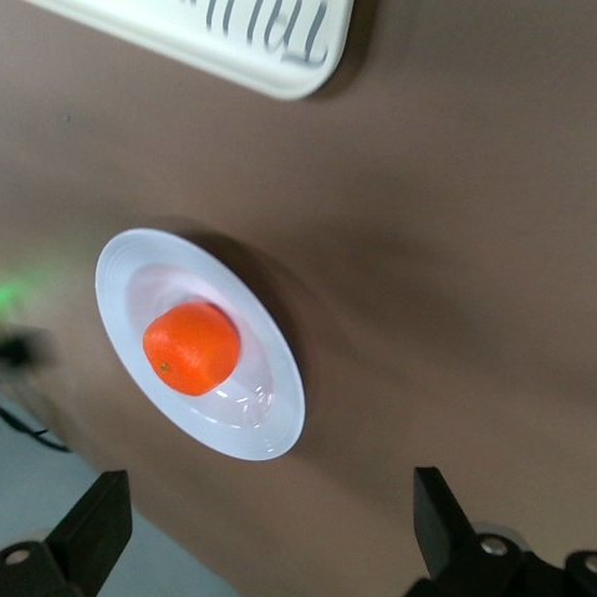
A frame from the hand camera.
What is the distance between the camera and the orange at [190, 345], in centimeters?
Somewhere near 36.1 centimeters.

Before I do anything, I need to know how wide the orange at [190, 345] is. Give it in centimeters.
Around 7.3 centimeters across.

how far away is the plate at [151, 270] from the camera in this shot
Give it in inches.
15.1 inches, roughly.

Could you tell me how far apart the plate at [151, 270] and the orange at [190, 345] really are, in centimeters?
Looks like 7.2 centimeters.

